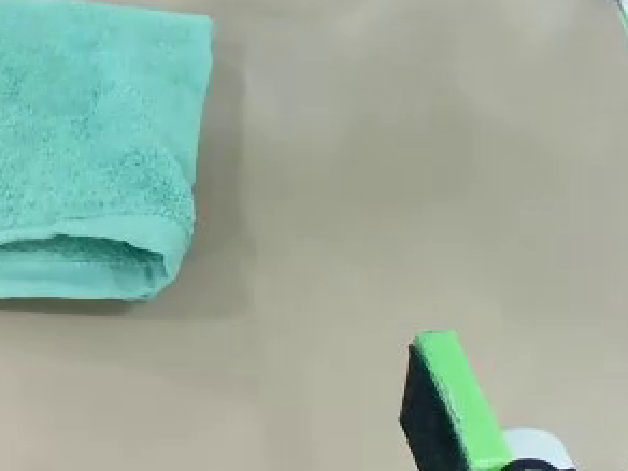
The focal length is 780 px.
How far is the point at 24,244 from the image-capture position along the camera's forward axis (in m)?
0.362

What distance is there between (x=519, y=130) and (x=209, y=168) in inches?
7.48

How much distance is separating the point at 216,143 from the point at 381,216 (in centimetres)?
9.7

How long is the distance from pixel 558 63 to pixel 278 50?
0.190m

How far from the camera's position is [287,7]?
47.3 centimetres

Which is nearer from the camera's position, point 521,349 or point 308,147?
point 521,349

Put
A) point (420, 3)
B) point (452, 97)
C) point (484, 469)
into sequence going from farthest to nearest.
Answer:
point (420, 3) → point (452, 97) → point (484, 469)

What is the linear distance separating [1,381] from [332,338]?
155 millimetres

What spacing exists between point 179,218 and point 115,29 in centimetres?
13.6

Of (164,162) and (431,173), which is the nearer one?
(164,162)

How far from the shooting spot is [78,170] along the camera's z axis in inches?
15.18

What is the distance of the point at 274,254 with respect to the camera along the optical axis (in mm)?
388

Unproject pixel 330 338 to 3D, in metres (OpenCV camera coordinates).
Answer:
(0.008, 0.049, 0.372)

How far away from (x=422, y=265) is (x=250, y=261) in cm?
8.9

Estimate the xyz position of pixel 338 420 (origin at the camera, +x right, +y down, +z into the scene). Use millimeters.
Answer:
(13, 85, 354)

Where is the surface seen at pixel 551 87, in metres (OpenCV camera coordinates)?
(0.155, -0.092, 0.484)

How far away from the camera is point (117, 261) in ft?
1.192

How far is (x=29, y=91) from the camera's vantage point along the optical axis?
15.83 inches

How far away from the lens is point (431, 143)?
1.451ft

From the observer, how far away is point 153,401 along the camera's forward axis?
340 mm

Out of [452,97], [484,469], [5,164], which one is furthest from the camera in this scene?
[452,97]

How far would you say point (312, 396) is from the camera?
14.04 inches

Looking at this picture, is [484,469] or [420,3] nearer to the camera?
[484,469]
